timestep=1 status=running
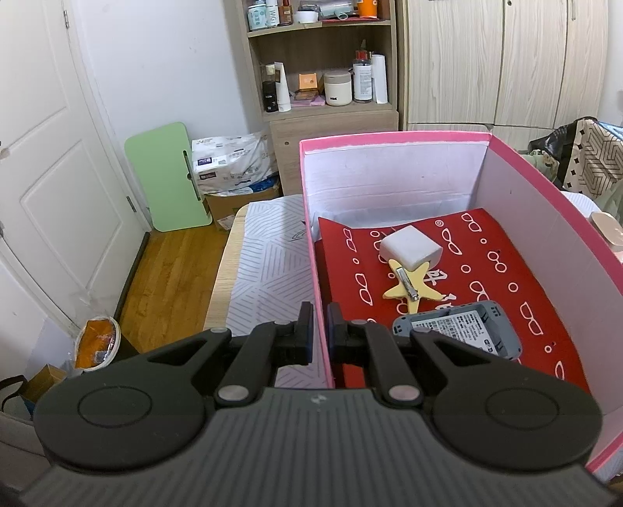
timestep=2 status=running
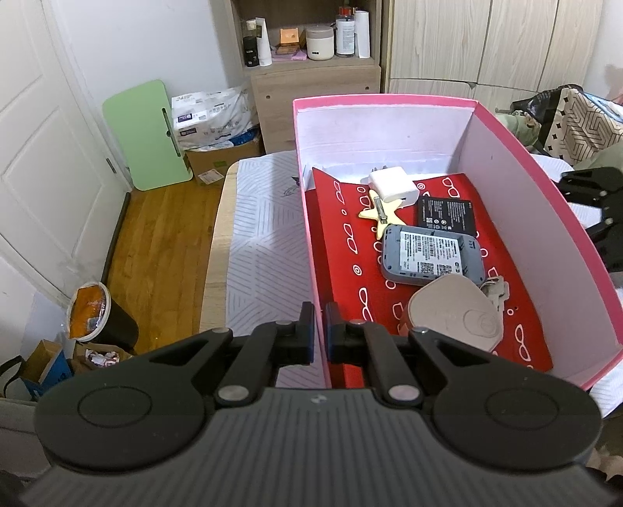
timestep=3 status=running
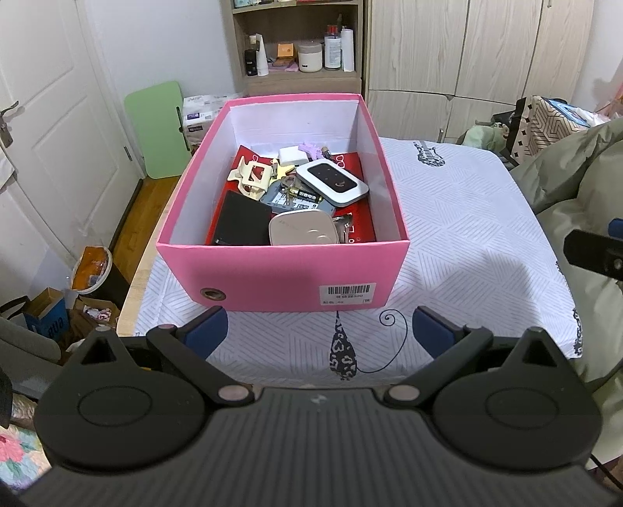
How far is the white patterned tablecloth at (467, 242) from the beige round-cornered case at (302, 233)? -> About 220 millimeters.
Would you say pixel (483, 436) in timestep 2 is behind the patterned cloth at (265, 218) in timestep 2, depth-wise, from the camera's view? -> No.
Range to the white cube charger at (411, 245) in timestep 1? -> About 246 millimeters.
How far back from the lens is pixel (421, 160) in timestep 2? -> About 321 millimeters.
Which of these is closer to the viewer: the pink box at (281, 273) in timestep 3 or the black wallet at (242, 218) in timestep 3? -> The pink box.
